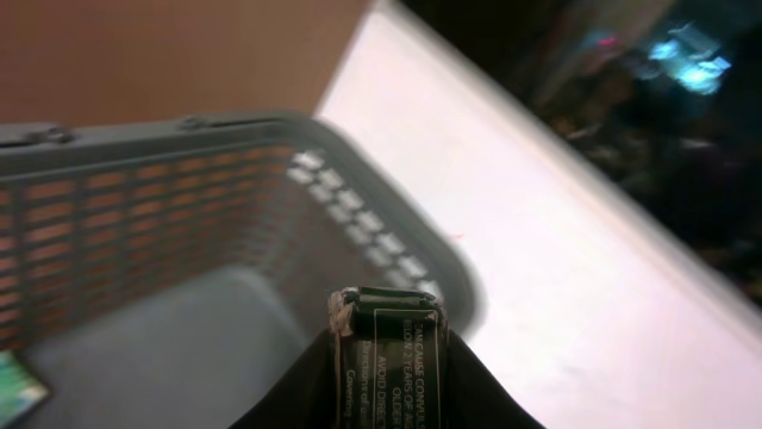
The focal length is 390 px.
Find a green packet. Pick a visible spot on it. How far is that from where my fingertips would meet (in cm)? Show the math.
Where the fingertips would meet: at (380, 352), depth ≈ 9.5 cm
Green packet: at (387, 321), depth ≈ 7.9 cm
Ahead = object depth − fingertip depth = 7.9 − 9.5 = -1.6 cm
Right of the fingertips ≈ 0.2 cm
Down from the fingertips ≈ -1.2 cm
Total distance = √(ahead² + right² + down²) = √((-1.6)² + 0.2² + (-1.2)²) = 2.0 cm
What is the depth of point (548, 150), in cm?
53.6
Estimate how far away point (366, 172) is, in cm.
43.9
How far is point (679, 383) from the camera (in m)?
0.520
